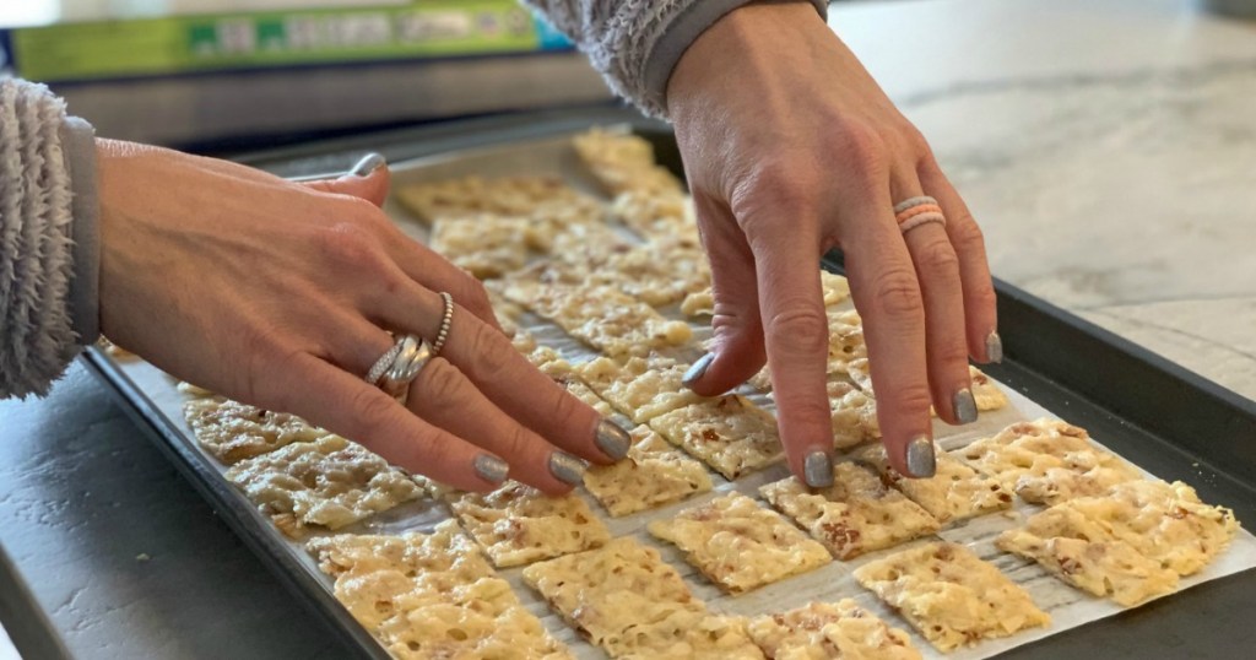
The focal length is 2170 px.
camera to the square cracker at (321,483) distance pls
About 25.0 inches.
